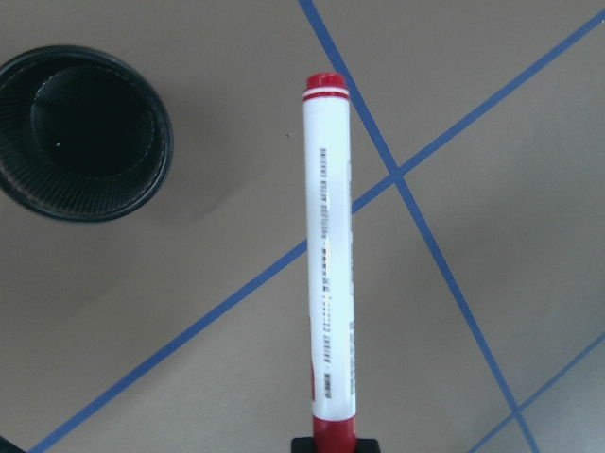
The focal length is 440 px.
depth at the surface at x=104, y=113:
304 millimeters
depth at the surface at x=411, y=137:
395 millimeters
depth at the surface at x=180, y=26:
308 millimeters
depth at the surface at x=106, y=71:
296 millimeters
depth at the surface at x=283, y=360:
414 millimeters
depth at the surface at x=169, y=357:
374 millimeters
